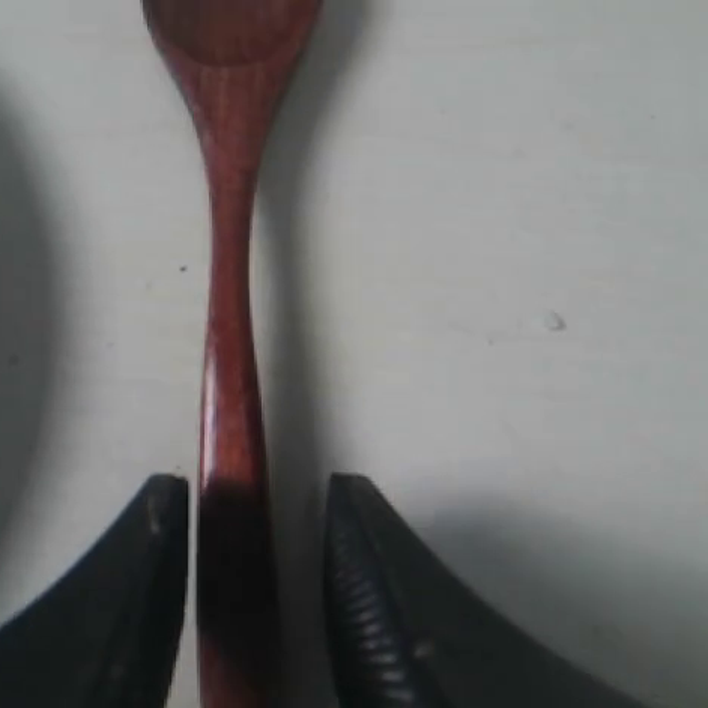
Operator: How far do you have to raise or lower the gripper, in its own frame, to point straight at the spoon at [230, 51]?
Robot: up 72 mm
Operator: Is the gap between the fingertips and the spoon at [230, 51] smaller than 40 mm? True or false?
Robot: false
